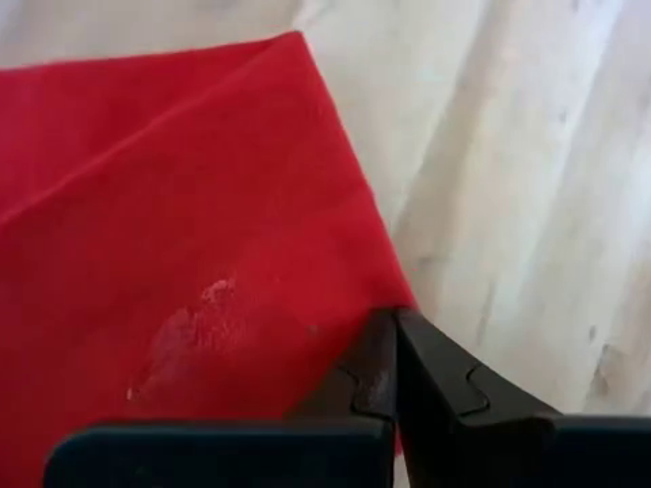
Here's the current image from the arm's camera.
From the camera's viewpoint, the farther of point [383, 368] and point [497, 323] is point [497, 323].
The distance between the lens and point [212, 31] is eight centimetres.
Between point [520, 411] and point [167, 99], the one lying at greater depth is point [167, 99].
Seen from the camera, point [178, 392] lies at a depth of nine centimetres.
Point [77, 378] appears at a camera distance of eight centimetres.
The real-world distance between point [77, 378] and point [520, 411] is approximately seven centimetres.
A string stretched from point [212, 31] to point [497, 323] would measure nine centimetres.
